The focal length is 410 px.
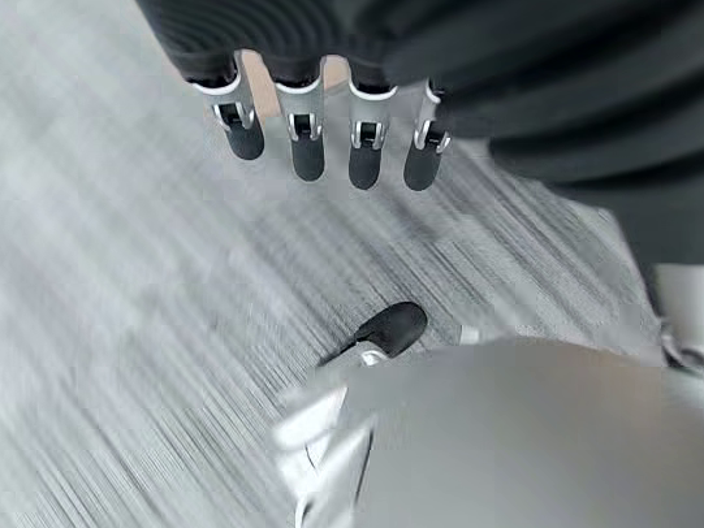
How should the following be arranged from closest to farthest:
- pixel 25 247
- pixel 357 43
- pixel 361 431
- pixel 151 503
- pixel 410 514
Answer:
pixel 357 43
pixel 410 514
pixel 361 431
pixel 151 503
pixel 25 247

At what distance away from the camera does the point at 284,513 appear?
550 mm

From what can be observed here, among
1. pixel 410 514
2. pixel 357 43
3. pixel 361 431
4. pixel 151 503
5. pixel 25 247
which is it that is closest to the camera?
pixel 357 43

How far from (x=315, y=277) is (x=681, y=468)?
534 millimetres

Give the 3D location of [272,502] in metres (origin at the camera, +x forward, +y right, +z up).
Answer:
(0.553, -0.112, -0.336)

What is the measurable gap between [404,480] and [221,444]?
530 mm

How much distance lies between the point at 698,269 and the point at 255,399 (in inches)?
22.12

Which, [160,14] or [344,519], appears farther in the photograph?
[344,519]

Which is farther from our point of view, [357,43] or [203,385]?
[203,385]

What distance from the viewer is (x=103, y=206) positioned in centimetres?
63.8

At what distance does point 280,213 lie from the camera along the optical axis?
636mm

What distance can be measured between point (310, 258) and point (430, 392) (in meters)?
0.490

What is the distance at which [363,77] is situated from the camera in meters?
0.125

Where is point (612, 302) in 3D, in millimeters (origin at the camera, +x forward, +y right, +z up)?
(614, 382, -58)

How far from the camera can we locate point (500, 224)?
2.082ft

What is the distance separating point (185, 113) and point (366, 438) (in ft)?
2.177

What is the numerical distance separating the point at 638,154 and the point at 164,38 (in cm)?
9.8

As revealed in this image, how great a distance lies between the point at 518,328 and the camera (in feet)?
1.982

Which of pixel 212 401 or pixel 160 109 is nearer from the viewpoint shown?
pixel 212 401

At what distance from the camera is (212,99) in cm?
13.6

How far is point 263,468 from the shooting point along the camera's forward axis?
56.2cm

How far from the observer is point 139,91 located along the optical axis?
2.217 feet

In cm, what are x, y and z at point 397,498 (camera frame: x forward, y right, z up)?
(11.6, 1.3, -6.9)
